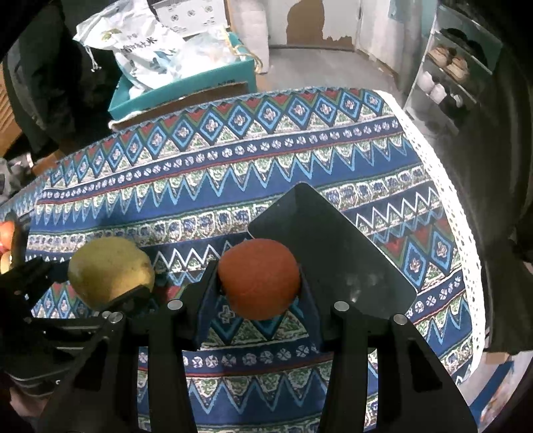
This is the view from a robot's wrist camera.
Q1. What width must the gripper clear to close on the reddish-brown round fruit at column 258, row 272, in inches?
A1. 1.5 in

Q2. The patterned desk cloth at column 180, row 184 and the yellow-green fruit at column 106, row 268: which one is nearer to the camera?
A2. the yellow-green fruit

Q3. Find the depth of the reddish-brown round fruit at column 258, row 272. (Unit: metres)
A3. 0.095 m

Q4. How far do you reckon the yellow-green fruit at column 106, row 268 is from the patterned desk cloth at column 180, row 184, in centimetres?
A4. 12.3 cm

